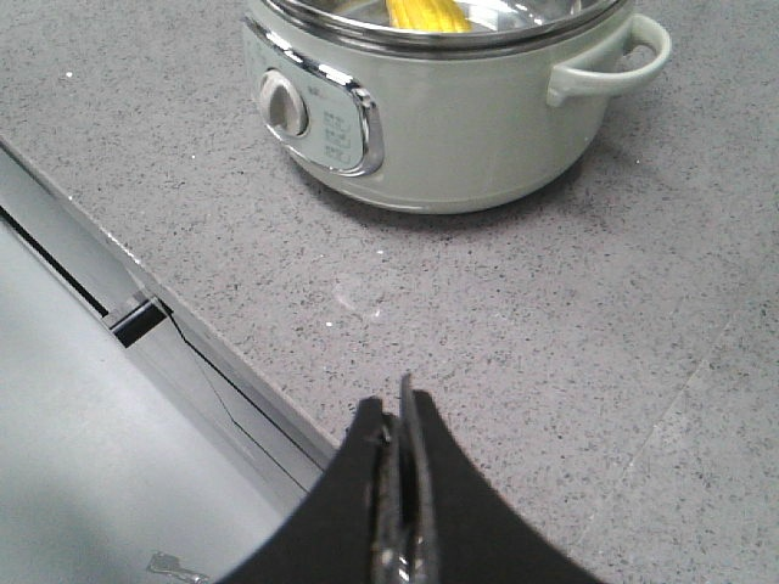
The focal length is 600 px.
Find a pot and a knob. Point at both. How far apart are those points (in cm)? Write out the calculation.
Pot: at (409, 121), depth ≈ 32.2 cm
Knob: at (282, 106), depth ≈ 34.6 cm
Offset across the image ≈ 7.3 cm
Depth offset = 34.6 - 32.2 = 2.4 cm
Total distance = √(offset across the image² + depth offset²) = √(7.3² + 2.4²) = 7.7 cm
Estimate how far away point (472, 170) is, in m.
0.35
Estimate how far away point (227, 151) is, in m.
0.45
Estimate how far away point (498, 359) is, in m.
0.35
